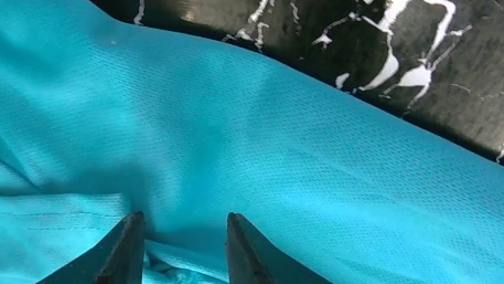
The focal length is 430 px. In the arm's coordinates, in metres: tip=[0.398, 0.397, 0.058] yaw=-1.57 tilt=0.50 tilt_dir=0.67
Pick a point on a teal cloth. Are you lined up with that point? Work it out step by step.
Teal cloth: at (47, 118)
Going straight down, the gripper lands at: (210, 175)
Error right in the picture ≈ -0.066 m
Error up in the picture ≈ 0.021 m
Picture right, in the arm's axes = (cos(yaw), sin(yaw)) = (cos(-1.57), sin(-1.57)) = (0.001, -1.000)
Picture up, in the arm's axes = (-sin(yaw), cos(yaw)) = (1.000, 0.001)
Move = error right * picture right + error up * picture up = -0.066 * (0.001, -1.000) + 0.021 * (1.000, 0.001) = (0.021, 0.066) m
Goal = tip + move = (0.398, 0.397) + (0.021, 0.066) = (0.419, 0.463) m
Length of the move = sqrt(0.021^2 + 0.066^2) = 0.069 m
Lined up (within 0.02 m)? 0.069 >= 0.02, so no
